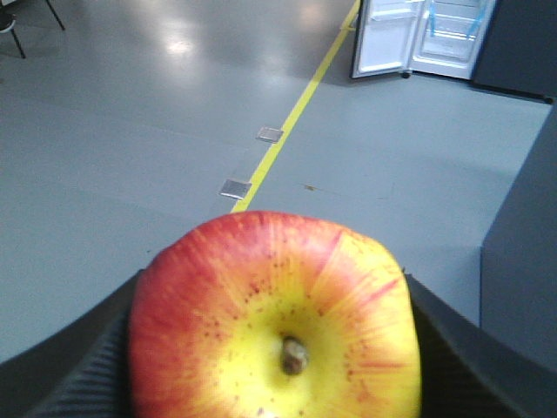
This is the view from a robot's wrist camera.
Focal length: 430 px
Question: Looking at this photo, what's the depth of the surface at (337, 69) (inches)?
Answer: 106.9

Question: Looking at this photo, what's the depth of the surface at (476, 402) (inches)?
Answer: 2.9

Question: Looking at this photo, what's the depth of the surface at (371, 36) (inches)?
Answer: 93.4

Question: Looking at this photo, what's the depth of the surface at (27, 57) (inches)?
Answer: 109.8

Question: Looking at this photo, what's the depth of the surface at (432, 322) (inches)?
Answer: 3.5

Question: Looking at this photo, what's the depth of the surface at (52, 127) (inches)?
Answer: 87.7

